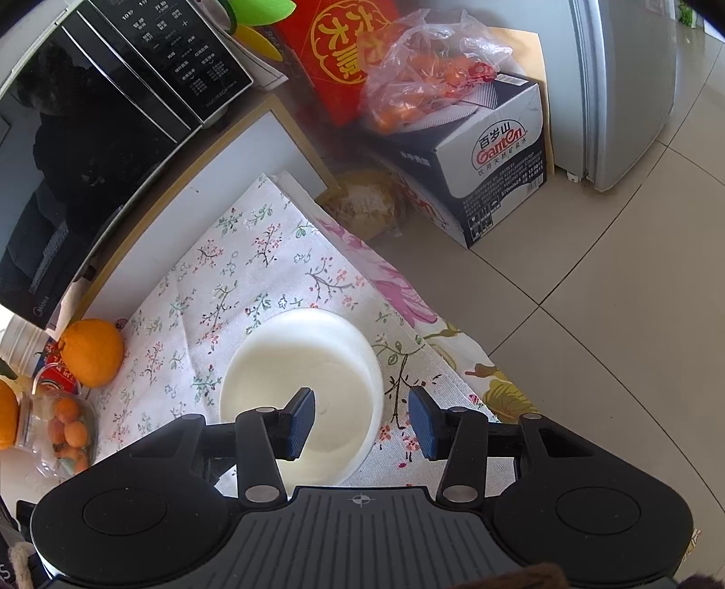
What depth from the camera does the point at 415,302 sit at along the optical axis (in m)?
0.248

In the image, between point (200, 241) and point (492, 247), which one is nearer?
point (200, 241)

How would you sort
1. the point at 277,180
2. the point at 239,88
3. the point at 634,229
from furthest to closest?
the point at 634,229, the point at 277,180, the point at 239,88

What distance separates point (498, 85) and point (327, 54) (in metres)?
0.281

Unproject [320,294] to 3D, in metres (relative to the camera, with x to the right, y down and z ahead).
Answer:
(-0.034, -0.017, 0.269)

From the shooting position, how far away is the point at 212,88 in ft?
0.930

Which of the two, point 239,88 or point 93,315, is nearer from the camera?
point 239,88

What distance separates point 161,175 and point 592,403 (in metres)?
0.708

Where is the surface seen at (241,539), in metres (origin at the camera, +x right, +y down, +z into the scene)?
(-0.020, 0.036, 0.043)

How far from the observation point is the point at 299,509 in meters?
0.052

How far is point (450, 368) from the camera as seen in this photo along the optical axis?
19.9 centimetres

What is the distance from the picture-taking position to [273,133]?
15.70 inches

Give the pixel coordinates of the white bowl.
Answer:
(302, 376)

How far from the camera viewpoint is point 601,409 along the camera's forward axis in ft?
1.293

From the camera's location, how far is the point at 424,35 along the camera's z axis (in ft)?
1.109

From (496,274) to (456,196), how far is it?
0.511 feet

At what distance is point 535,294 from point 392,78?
40.6 centimetres

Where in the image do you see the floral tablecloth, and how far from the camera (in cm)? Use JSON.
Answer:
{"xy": [218, 290], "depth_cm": 34.5}

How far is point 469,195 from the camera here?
0.502m
